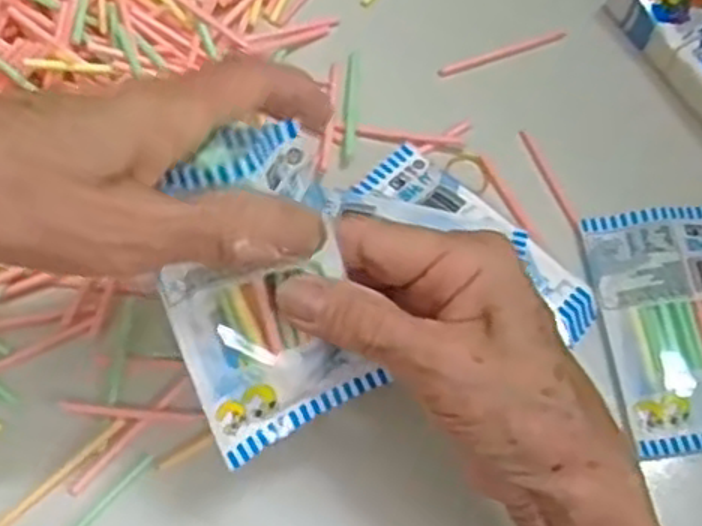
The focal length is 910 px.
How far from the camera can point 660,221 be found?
1.315ft

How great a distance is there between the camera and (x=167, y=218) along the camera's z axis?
242 mm

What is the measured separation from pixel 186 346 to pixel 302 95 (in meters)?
0.091

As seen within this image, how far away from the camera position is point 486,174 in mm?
416

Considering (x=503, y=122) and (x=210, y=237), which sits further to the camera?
(x=503, y=122)

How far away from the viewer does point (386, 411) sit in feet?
1.183

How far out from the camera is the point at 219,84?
27.1cm

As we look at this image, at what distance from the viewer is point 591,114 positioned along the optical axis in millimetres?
434

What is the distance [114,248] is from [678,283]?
9.94 inches

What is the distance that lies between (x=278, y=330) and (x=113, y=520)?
0.378 ft

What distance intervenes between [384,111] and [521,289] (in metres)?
0.163

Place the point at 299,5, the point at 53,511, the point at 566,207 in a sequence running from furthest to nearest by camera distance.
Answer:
1. the point at 299,5
2. the point at 566,207
3. the point at 53,511

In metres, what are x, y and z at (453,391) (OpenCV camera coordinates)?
(0.031, 0.039, 0.277)

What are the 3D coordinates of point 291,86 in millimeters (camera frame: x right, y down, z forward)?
(-19, -57, 297)

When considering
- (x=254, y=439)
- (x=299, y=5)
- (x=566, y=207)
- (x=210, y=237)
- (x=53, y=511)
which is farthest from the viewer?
(x=299, y=5)

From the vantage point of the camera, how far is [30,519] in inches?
13.88

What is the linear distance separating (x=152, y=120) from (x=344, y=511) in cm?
17.9

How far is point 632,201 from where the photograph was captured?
414 mm

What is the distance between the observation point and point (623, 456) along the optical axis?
0.284m

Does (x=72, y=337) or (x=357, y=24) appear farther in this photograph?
(x=357, y=24)

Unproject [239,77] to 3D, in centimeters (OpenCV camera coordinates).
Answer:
(-3.4, -5.6, 27.7)

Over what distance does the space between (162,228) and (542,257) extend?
0.197 meters

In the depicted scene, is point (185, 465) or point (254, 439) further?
point (185, 465)
